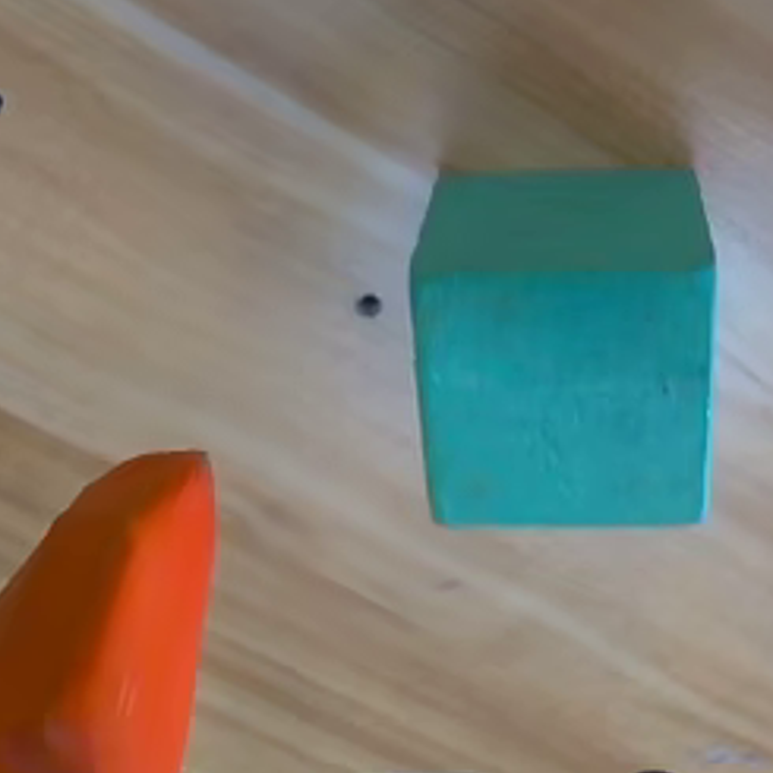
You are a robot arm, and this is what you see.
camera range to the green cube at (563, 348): 164 mm
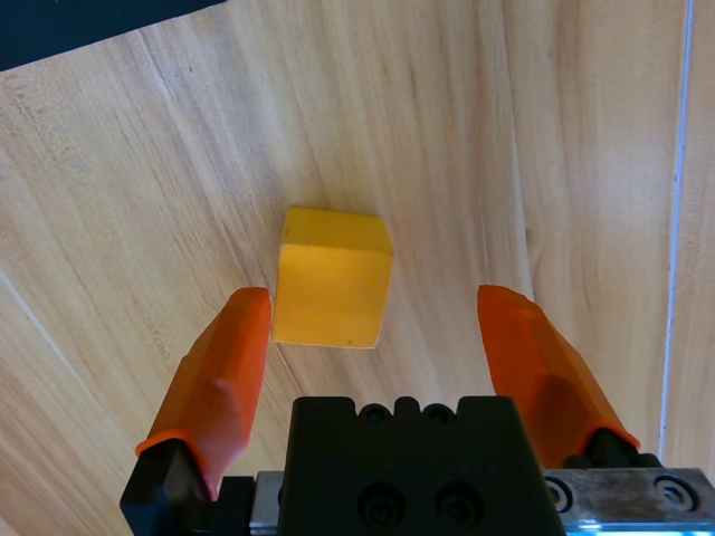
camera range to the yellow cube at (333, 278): 152 mm
